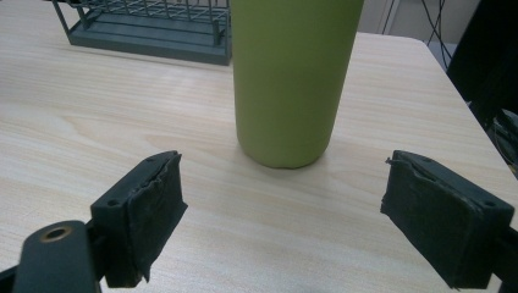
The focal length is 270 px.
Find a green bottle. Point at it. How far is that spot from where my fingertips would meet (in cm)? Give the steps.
Where the fingertips would meet: pixel (279, 161), depth ~ 11.2 cm
Green bottle: pixel (293, 34), depth ~ 12.9 cm
Forward = object depth - fingertip depth = 12.9 - 11.2 = 1.7 cm
Right of the fingertips ~ 0.8 cm
Down from the fingertips ~ -6.1 cm
Distance = sqrt(forward**2 + right**2 + down**2) = sqrt(1.7**2 + 0.8**2 + (-6.1)**2) = 6.4 cm
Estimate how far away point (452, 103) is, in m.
0.271
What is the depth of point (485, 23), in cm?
104.0
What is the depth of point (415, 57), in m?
0.361
